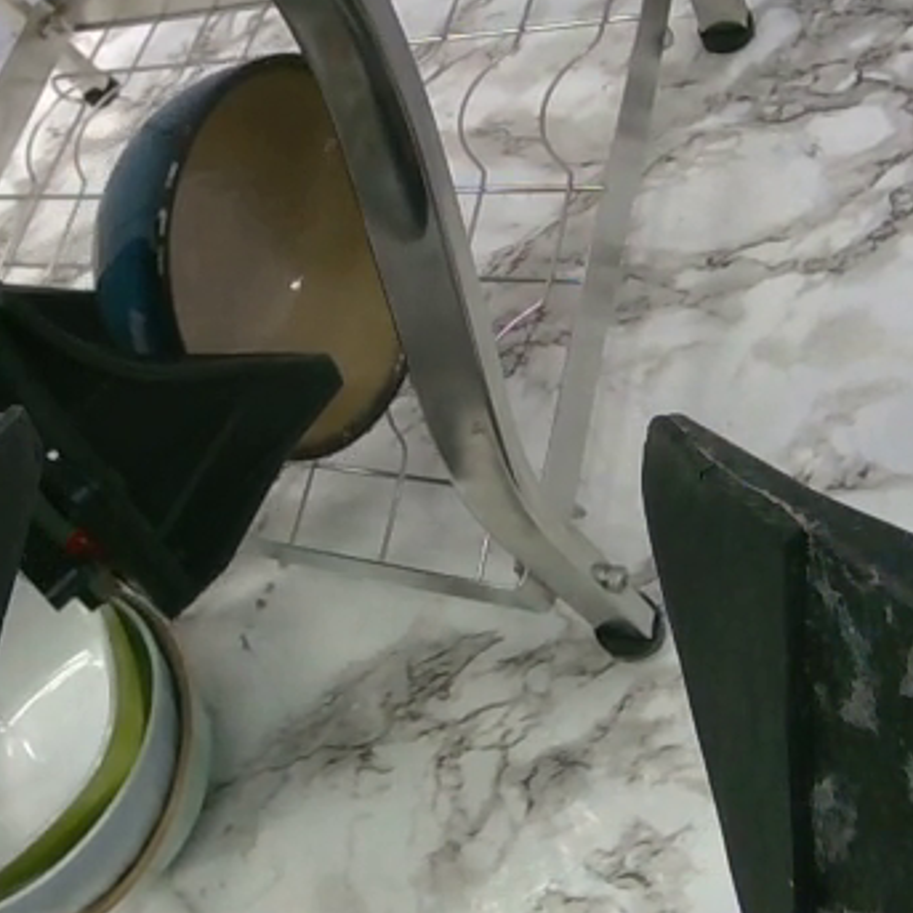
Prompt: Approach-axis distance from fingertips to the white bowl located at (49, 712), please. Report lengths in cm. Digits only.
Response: 5.2

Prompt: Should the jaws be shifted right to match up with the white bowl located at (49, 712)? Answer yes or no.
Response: No

